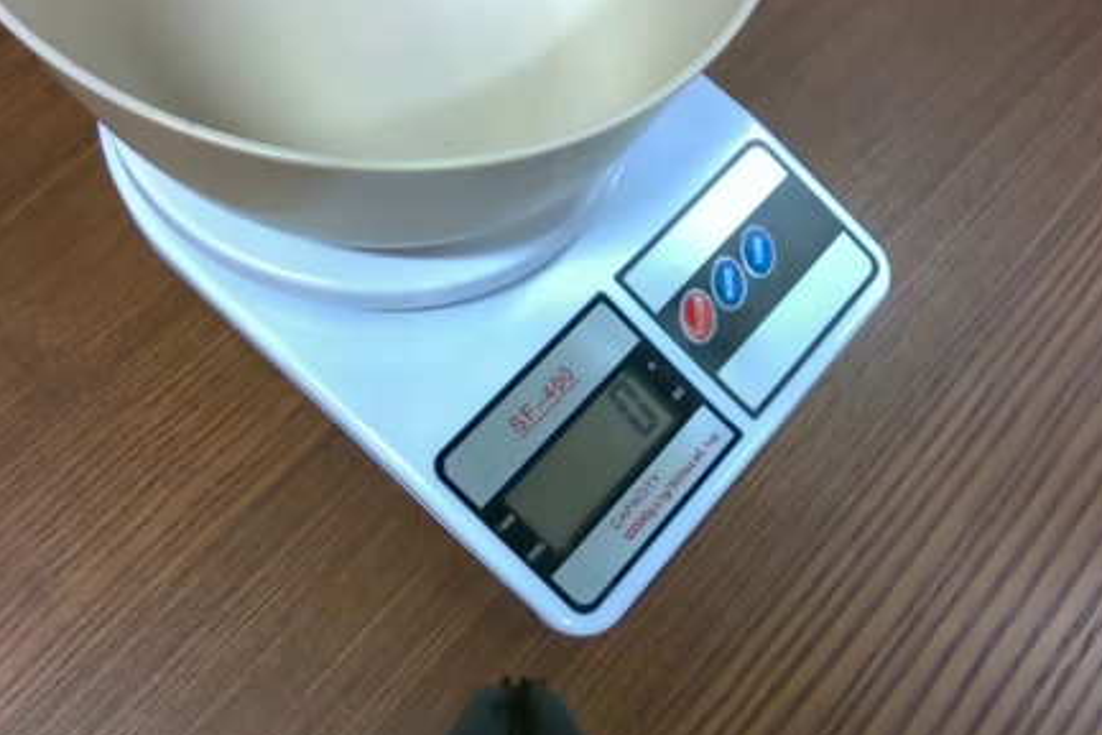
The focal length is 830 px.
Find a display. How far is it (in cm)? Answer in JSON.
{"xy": [572, 483], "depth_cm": 21.5}
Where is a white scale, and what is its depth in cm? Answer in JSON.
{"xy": [567, 366], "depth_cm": 22.0}
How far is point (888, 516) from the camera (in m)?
0.249
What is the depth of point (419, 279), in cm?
20.5
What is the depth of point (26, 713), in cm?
20.0
